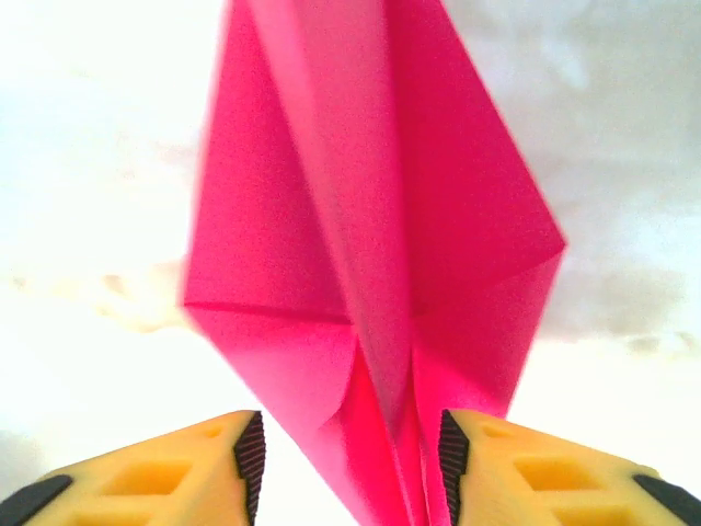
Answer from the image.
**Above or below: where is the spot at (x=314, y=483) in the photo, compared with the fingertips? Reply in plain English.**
The spot at (x=314, y=483) appears below the fingertips in the photo.

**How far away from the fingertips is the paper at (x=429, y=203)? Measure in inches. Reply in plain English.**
Measured at the fingertips, my distance to the paper at (x=429, y=203) is 2.6 inches.

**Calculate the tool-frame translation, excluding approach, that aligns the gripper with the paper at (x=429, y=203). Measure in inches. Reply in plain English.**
Aligning the claw with the paper at (x=429, y=203) in the gripper's frame takes 0.9 inches right and 1.4 inches up.

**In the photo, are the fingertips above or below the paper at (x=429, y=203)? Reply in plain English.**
In the photo, the fingertips are below the paper at (x=429, y=203).

